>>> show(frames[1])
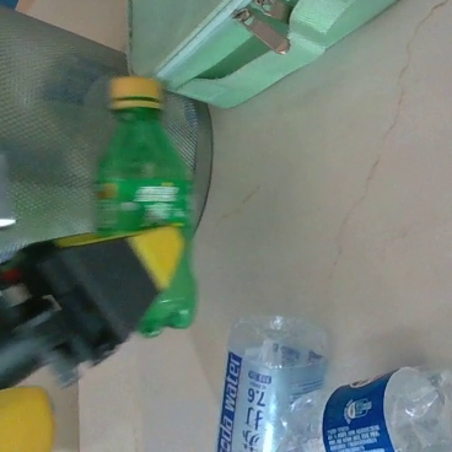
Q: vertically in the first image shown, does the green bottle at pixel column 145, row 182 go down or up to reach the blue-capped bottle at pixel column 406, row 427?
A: down
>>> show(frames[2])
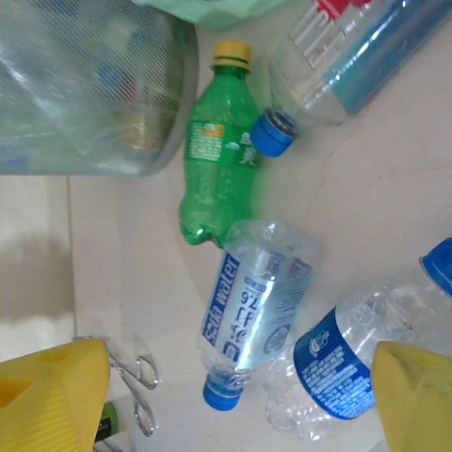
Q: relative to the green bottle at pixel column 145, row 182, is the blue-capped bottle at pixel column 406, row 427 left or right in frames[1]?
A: right
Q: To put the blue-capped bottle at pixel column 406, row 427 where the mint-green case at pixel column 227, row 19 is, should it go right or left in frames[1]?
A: left
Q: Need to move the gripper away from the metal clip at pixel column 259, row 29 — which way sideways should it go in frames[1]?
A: right
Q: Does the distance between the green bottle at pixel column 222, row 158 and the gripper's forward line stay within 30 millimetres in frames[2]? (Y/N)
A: Y
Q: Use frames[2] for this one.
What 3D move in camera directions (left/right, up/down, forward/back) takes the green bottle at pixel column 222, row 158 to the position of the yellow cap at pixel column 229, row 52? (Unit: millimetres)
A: right by 6, up by 81 and forward by 4
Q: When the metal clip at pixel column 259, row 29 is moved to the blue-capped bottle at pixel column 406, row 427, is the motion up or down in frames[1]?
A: down
